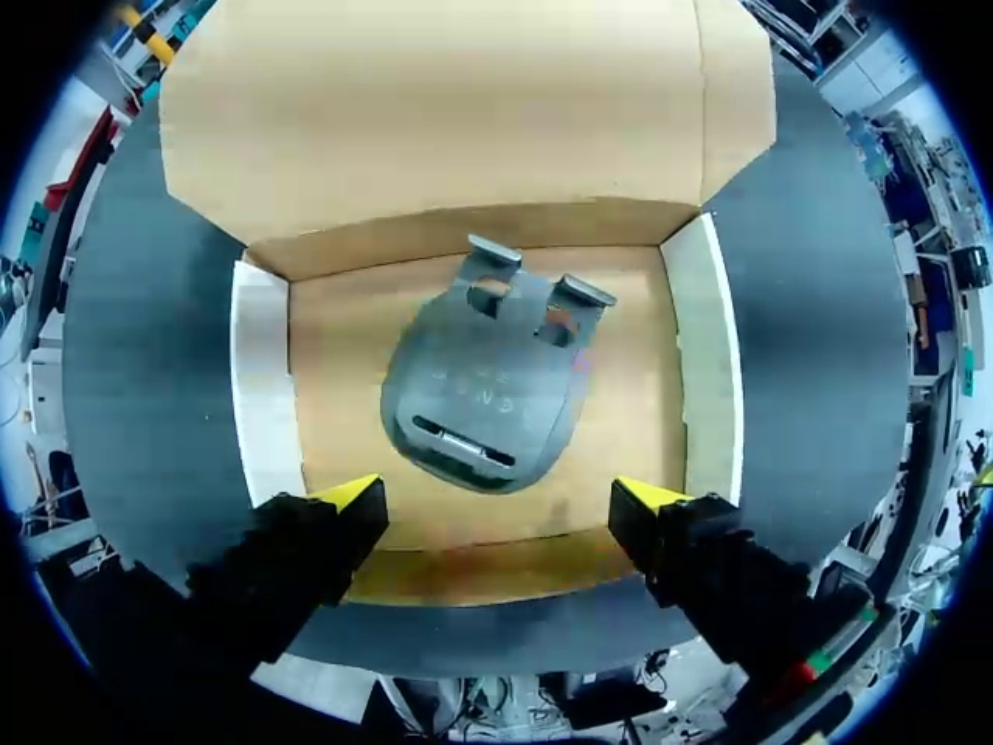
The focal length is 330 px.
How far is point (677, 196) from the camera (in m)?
0.10
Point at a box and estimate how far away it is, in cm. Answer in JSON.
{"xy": [262, 374], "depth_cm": 11.4}
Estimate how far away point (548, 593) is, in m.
0.10
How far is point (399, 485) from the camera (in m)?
0.13
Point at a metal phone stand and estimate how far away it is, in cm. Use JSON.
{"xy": [487, 387], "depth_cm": 12.1}
